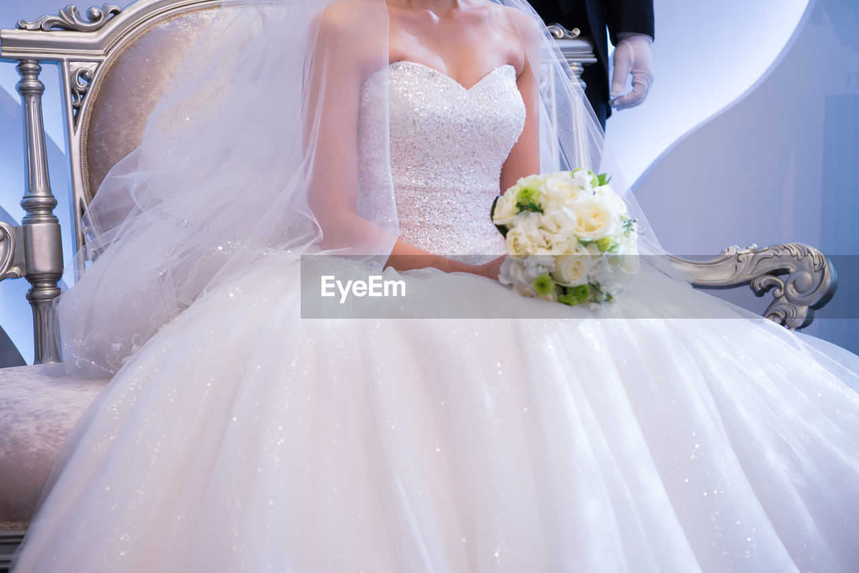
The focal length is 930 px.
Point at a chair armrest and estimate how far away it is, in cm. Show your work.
Pixel: (772, 276)
Edges: (668, 257), (835, 288)
Span in the image = sqrt((835 - 668)**2 + (288 - 257)**2) = 170 px
Actual span ~ 32.5 cm
Depth = focal length * actual span / span in the image = 930 * 32.5 / 170 = 177.8 cm
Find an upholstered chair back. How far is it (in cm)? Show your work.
Pixel: (132, 92)
Edges: (84, 195), (186, 11)
Span in the image = sqrt((186 - 84)**2 + (195 - 11)**2) = 210 px
Actual span ~ 44.2 cm
Depth = focal length * actual span / span in the image = 930 * 44.2 / 210 = 195.7 cm
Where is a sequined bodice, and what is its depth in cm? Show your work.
Pixel: (441, 152)
Edges: (422, 64), (460, 253)
Span in the image = sqrt((460 - 422)**2 + (253 - 64)**2) = 193 px
Actual span ~ 35.4 cm
Depth = focal length * actual span / span in the image = 930 * 35.4 / 193 = 170.6 cm
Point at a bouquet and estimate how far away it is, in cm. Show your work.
Pixel: (567, 238)
Edges: (498, 196), (631, 276)
Span in the image = sqrt((631 - 498)**2 + (276 - 196)**2) = 155 px
Actual span ~ 22.1 cm
Depth = focal length * actual span / span in the image = 930 * 22.1 / 155 = 132.6 cm
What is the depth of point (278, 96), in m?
1.644
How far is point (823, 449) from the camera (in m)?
1.296
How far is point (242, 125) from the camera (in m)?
1.658
